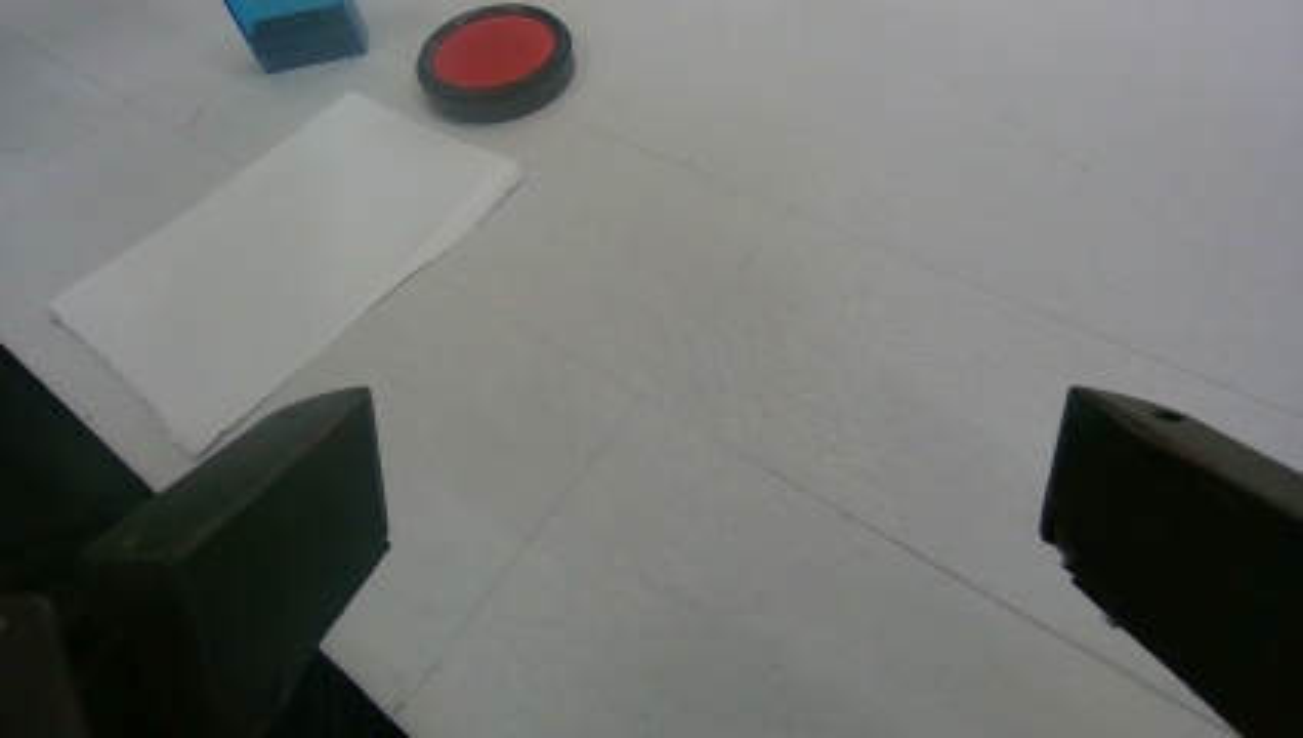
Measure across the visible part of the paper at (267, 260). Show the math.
Physical size ≈ 14.6 cm
Endpoints: (125, 377), (427, 130)
Size in the image = √((427 − 125)² + (377 − 130)²) = 390 px
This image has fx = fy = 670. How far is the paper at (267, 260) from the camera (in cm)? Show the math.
Distance = focal length × physical size / size in the image = 670 × 14.6 / 390 = 25.1 cm
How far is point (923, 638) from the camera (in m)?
0.16
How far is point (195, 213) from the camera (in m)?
0.27
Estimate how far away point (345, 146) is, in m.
0.28
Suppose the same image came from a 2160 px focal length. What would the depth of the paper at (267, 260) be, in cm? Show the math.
Distance = focal length × physical size / size in the image = 2160 × 14.6 / 390 = 80.9 cm
